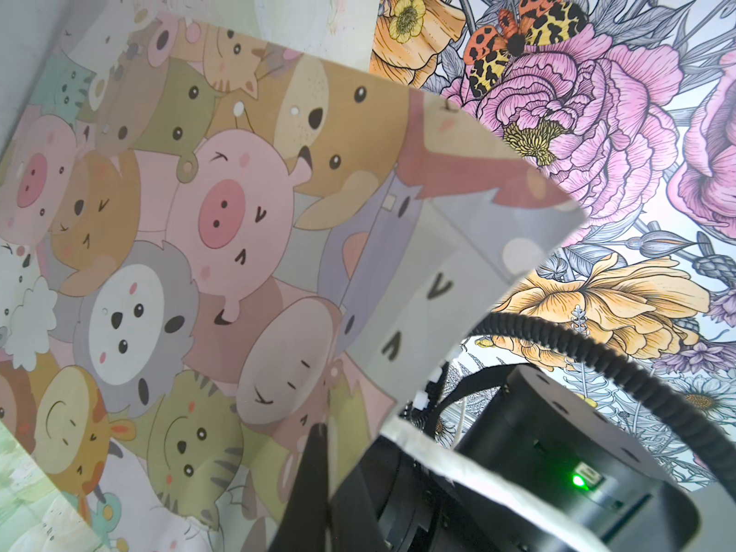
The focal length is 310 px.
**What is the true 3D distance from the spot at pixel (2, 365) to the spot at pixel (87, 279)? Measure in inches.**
3.1 inches

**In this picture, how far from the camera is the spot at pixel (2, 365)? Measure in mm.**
145 millimetres

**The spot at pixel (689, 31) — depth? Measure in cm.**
41.4 centimetres

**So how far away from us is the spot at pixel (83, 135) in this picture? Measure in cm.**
14.0 centimetres

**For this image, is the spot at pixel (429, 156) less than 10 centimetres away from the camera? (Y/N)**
Y

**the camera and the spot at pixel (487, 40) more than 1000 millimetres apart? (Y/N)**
N

